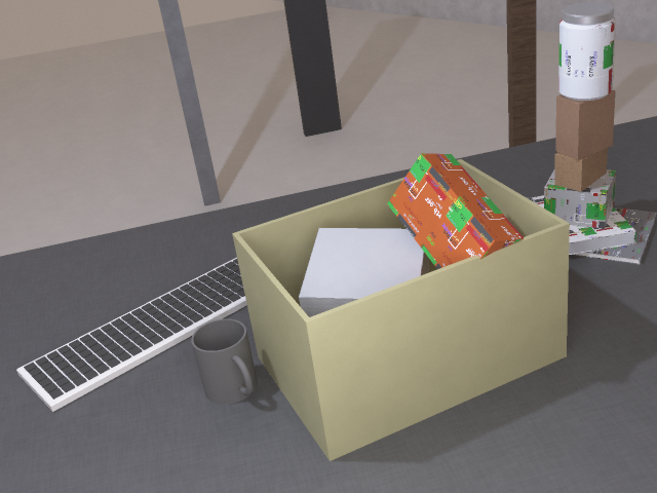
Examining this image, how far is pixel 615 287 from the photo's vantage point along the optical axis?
132.4cm

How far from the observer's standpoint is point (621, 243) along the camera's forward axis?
1407 mm

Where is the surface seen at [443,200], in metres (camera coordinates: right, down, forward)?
(0.150, -0.059, 1.078)

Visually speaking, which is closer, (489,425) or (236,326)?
(489,425)

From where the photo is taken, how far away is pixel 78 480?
110.4 cm

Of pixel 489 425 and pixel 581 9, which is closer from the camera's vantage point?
pixel 489 425

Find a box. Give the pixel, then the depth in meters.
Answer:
[579,169], 1.378 meters

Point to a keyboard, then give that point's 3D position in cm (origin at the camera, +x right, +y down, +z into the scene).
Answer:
(134, 337), at (-31.0, 14.6, 134.3)

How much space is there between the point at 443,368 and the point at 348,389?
141 millimetres

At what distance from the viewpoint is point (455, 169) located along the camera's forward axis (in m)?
1.114

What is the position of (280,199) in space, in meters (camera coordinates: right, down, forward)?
(-0.100, -0.098, 1.744)

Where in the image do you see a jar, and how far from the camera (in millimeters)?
[586, 50], 1280 millimeters

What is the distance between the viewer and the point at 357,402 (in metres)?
1.051

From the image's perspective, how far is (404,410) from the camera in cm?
109.4

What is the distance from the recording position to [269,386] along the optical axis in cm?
122.0

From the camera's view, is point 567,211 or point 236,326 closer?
point 236,326

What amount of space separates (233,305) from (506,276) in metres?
0.507

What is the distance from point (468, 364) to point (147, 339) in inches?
20.84

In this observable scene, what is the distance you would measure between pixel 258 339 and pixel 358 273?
0.747 ft

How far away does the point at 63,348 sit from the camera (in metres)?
1.341

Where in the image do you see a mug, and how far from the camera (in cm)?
[227, 364], 116.4 cm
